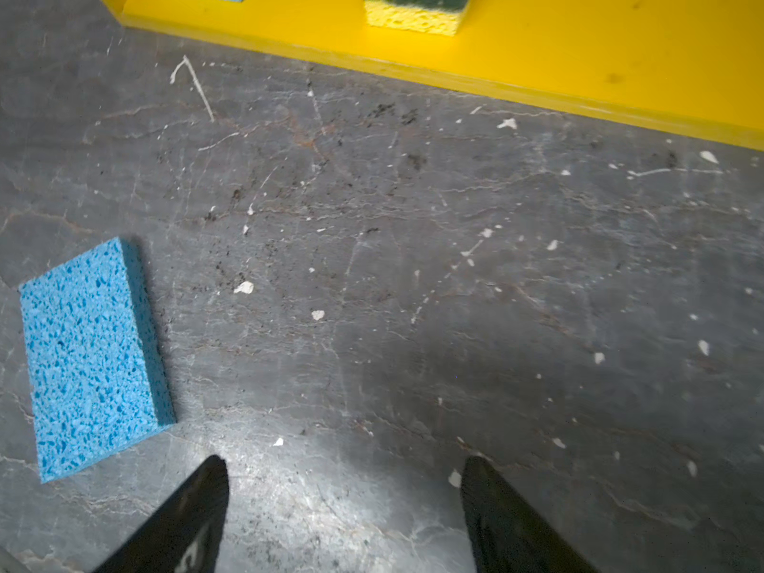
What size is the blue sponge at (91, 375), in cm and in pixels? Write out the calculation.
True size: about 12.2 cm
Edges: (66, 263), (109, 455)
Size in the image = sqrt((109 - 66)^2 + (455 - 263)^2) = 197 px
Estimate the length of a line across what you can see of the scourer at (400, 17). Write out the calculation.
True size: about 6.3 cm
Edges: (367, 17), (461, 17)
Size in the image = 461 - 367 = 94 px
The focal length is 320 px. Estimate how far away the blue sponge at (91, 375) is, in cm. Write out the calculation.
Distance from the camera = focal length * true size / size in the image = 320 * 12.2 / 197 = 19.8 cm
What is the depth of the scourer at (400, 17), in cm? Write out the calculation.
Distance from the camera = focal length * true size / size in the image = 320 * 6.3 / 94 = 21.4 cm
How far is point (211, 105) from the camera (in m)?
0.249
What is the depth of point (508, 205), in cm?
19.8
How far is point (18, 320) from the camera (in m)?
0.231
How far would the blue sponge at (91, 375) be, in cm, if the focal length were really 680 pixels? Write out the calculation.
Distance from the camera = focal length * true size / size in the image = 680 * 12.2 / 197 = 42.1 cm
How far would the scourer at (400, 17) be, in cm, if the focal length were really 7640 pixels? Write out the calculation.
Distance from the camera = focal length * true size / size in the image = 7640 * 6.3 / 94 = 512.0 cm
